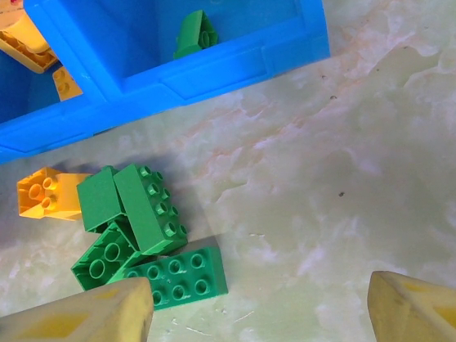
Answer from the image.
To reach the green brick @ (187,277), does the yellow-orange lego @ (47,193) need to go left or right, judging by the image? Right.
If the gripper has to avoid the blue tray @ (109,22), which way should it move vertically in the image, up or down? Down.
Which direction, right or left, gets the green brick @ (187,277) over to the blue tray @ (109,22)? Left.
Assuming the green brick @ (187,277) stays put, should the blue tray @ (109,22) be carried down or up in the picture to reach it? Down.
To bring the yellow-orange lego @ (47,193) over to the blue tray @ (109,22), does the robot need to move it down or up in the image? Up.
